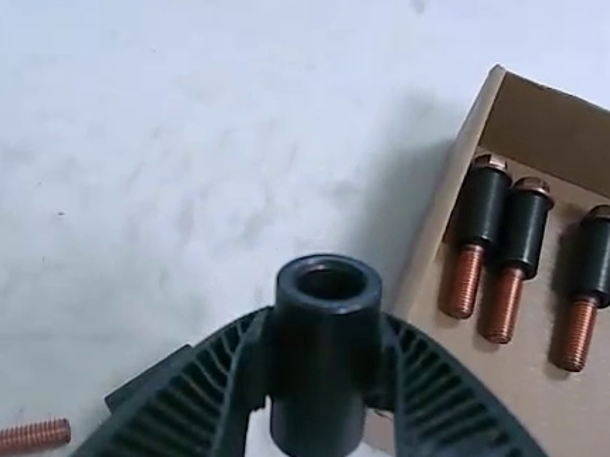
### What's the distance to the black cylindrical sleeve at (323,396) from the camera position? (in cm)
12.2 cm.

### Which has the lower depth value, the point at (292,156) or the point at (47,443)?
The point at (47,443).

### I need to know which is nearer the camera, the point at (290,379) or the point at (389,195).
The point at (290,379).

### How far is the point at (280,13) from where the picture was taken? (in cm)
33.0 cm.

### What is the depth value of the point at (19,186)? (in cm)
26.9 cm.

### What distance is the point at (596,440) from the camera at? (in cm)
23.7 cm.

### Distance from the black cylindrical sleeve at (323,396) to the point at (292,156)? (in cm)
17.7 cm.

